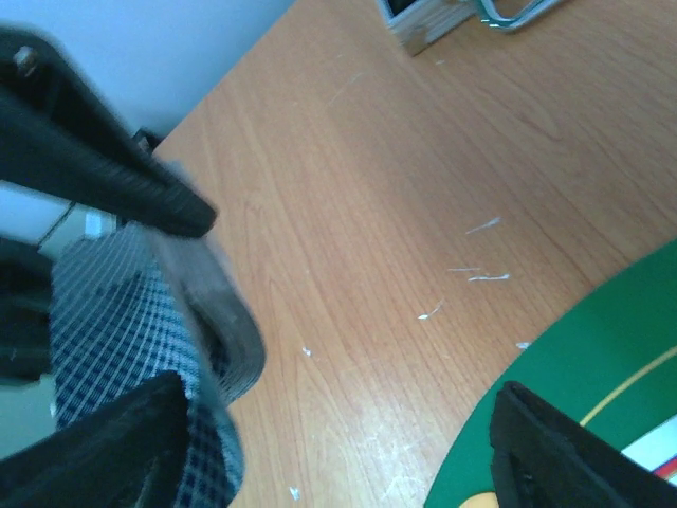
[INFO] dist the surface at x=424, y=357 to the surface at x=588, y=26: 20 cm
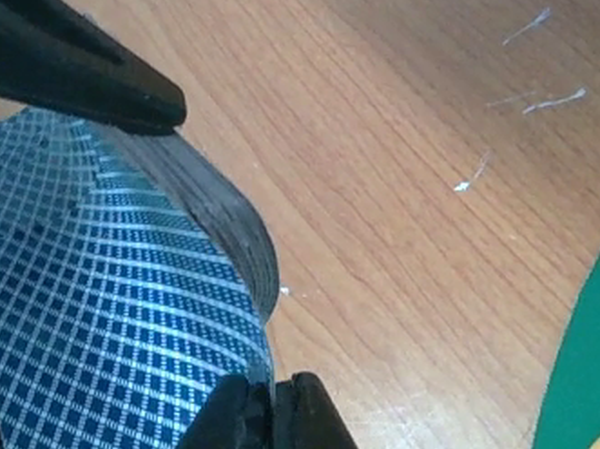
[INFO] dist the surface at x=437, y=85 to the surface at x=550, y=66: 4 cm
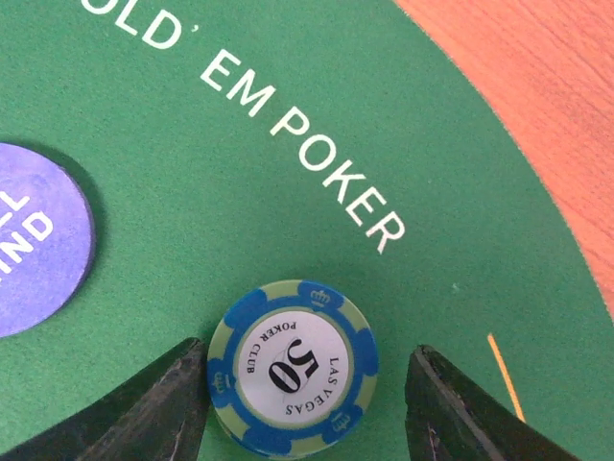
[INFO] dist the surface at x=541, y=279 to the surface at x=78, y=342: 13 cm
